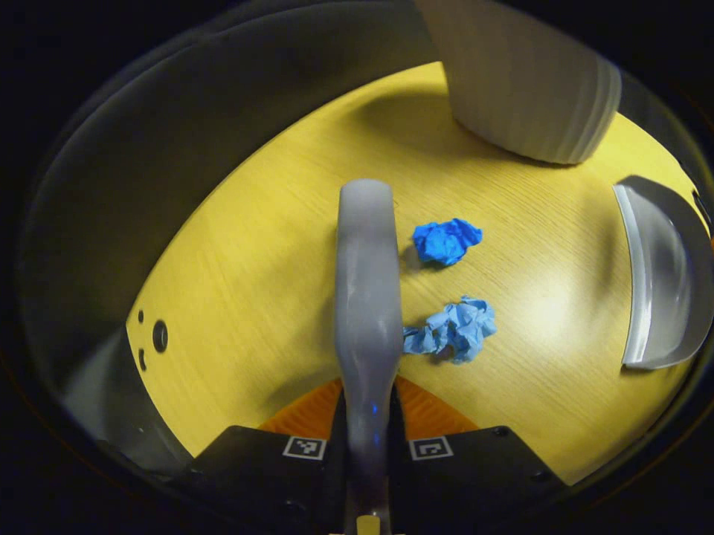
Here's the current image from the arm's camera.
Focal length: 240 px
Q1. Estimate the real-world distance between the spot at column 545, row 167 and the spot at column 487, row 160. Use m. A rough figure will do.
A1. 0.07

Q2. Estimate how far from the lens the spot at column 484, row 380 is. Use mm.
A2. 123

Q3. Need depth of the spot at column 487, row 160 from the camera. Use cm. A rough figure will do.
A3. 18

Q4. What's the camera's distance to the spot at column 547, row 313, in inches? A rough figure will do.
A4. 5

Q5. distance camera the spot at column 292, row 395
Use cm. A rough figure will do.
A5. 15

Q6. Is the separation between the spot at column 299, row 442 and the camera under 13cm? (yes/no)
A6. yes

